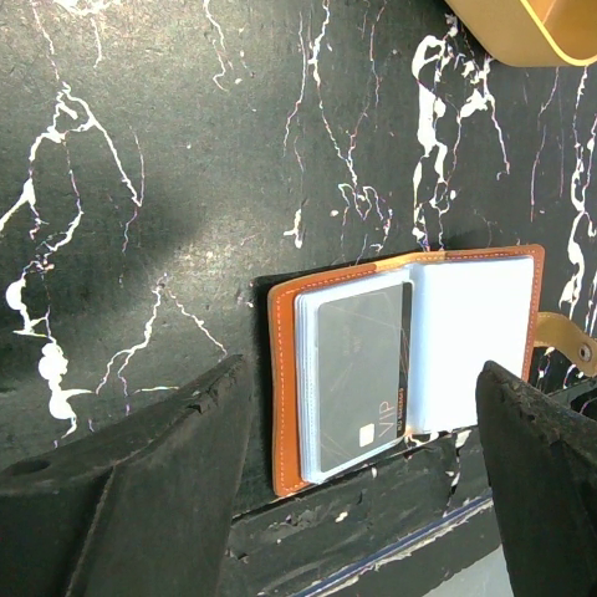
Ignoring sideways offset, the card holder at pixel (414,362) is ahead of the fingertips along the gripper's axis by 6.9 centimeters.
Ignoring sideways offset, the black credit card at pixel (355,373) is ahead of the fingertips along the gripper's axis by 5.2 centimeters.
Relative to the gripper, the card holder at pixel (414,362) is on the right.
